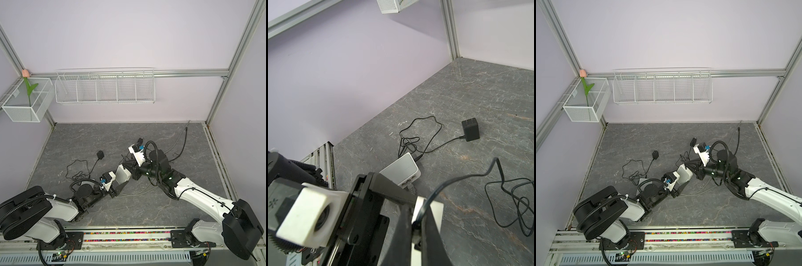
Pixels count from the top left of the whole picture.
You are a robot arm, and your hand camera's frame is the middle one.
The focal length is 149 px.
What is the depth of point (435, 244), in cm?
6.3
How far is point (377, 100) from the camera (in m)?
0.692
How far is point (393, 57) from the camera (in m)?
0.645
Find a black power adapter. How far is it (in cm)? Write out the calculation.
Location: (470, 131)
Opposite edges: (469, 119), (472, 140)
Span in pixels = sqrt((472 - 469)**2 + (140 - 119)**2) = 21 px
Real span ~ 5.5 cm
Depth = focal length * real span / span in pixels = 149 * 5.5 / 21 = 39.0 cm
